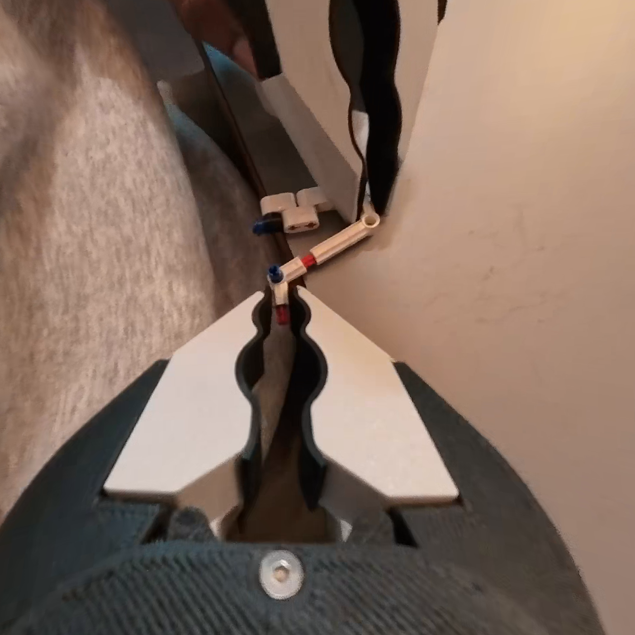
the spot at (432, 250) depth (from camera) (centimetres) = 15.8
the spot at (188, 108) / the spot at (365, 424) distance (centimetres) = 22.7
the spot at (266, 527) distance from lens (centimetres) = 13.4
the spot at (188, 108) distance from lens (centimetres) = 22.1
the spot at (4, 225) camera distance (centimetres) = 10.9
